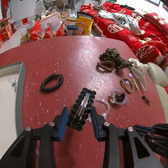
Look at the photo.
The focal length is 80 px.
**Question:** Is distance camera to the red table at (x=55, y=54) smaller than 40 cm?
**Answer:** yes

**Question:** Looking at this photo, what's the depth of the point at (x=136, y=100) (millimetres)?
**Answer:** 224 mm

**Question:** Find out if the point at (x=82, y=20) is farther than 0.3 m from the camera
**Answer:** yes

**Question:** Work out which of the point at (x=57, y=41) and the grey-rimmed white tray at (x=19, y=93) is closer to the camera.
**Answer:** the grey-rimmed white tray at (x=19, y=93)

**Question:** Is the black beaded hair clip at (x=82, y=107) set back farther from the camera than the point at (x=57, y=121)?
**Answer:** yes

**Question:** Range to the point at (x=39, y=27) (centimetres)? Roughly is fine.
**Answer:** 40 cm

